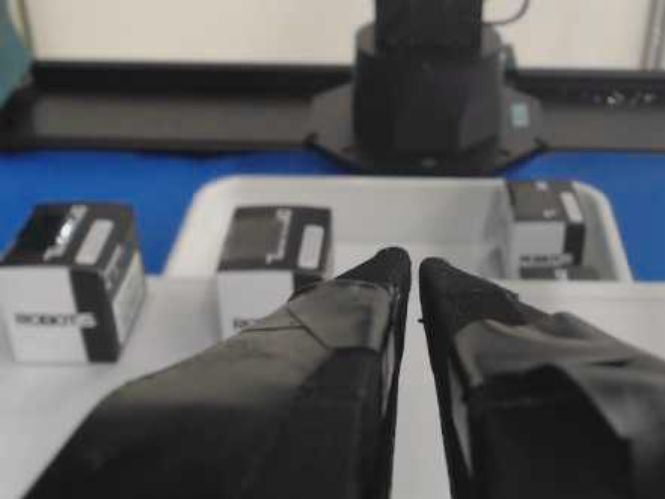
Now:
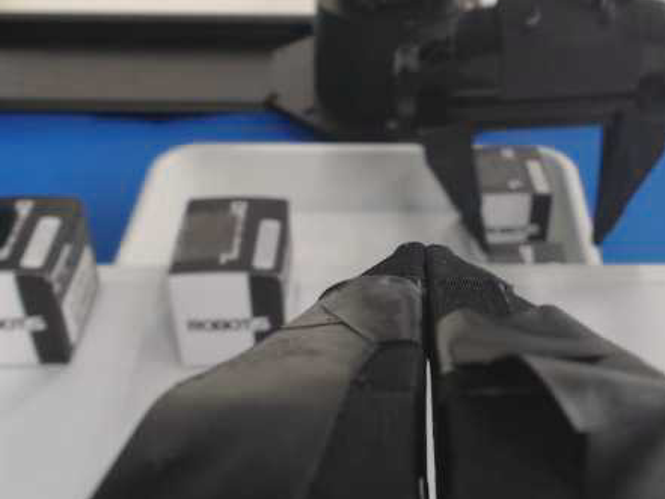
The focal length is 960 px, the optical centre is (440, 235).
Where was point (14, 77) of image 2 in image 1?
[63, 117]
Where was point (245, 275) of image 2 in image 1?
[289, 274]
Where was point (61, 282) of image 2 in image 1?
[112, 281]
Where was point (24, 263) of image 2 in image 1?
[79, 259]
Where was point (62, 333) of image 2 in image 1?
[111, 332]
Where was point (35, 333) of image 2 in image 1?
[86, 331]
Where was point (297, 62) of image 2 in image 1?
[336, 106]
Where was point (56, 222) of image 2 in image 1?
[109, 224]
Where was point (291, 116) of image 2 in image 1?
[329, 154]
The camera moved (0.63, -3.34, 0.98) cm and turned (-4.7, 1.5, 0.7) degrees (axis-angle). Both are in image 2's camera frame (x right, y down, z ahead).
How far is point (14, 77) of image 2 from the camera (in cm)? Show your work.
Match in image 1: (63, 117)
Lens distortion: small
With the camera's turn undone = (63, 117) rotated by (4.7, -1.5, -0.7) degrees = (26, 39)
Shift in y = 39 − 77 = -38 px
Pixels from centre = 39 − 235 = -196 px
Depth = (focal length × move down − pixels from centre × move ahead) ÷ shift = (960 × (-3.34) − (-196) × 0.98) ÷ (-38) = (-3206.4 − (-192.08)) ÷ (-38) = -3014.32 ÷ (-38) = 79.3 cm
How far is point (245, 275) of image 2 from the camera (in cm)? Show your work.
Match in image 1: (289, 274)
Lens distortion: small
With the camera's turn undone = (289, 274) rotated by (4.7, -1.5, -0.7) degrees = (263, 197)
Shift in y = 197 − 275 = -78 px
Pixels from centre = 197 − 235 = -38 px
Depth = (focal length × move down − pixels from centre × move ahead) ÷ shift = (960 × (-3.34) − (-38) × 0.98) ÷ (-78) = (-3206.4 − (-37.24)) ÷ (-78) = -3169.16 ÷ (-78) = 40.6 cm
